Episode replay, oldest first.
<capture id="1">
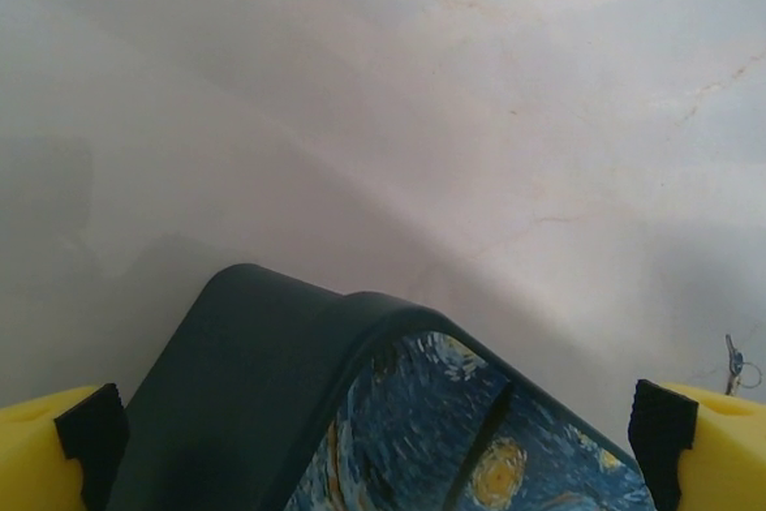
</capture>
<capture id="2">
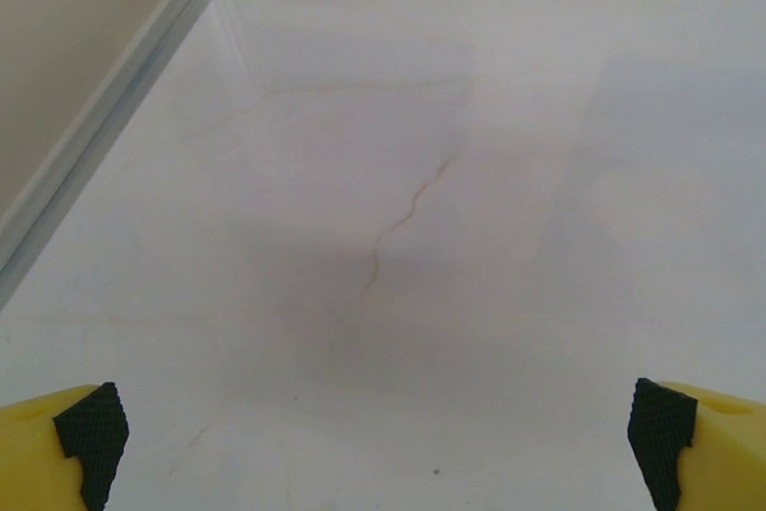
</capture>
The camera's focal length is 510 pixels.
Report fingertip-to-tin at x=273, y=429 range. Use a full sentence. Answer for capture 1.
From the end effector fingertips to the tin at x=273, y=429 it is 0.022 m.

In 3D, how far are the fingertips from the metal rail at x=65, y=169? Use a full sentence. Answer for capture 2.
The metal rail at x=65, y=169 sits 0.303 m from the gripper's fingertips.

